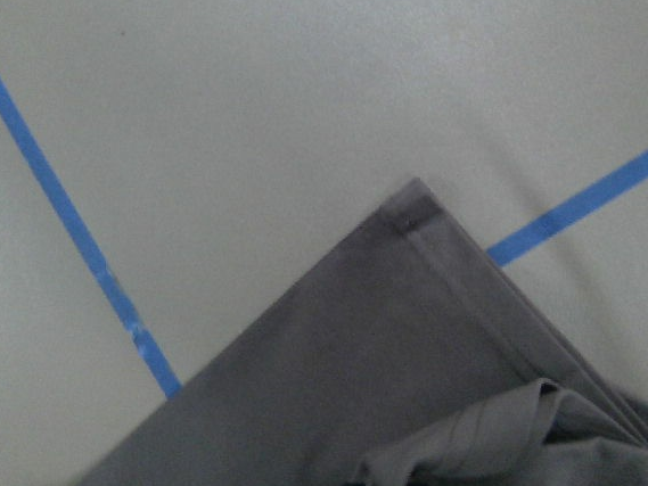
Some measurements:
How far from the surface at [187, 3] is the surface at [67, 225]? In cm, please.
=> 12.4 cm
Please tell me the depth of the surface at [62, 154] as seen from the camera. In cm, please.
=> 26.8 cm
Report the point-to-point distance between the surface at [62, 154] and the surface at [569, 296]. In cm, please.
=> 25.0 cm
Guess how far the surface at [202, 377] is from the lens. In cm, please.
=> 25.4 cm
